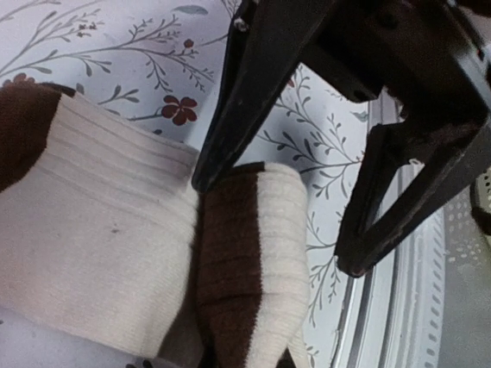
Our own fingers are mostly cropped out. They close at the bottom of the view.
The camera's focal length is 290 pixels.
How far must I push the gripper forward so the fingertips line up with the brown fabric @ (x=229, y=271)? Still 0.006 m.
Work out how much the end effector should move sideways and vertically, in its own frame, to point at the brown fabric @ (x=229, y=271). It's 0.005 m to the left and 0.032 m up.
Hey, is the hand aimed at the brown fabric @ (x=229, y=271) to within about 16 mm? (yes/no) no
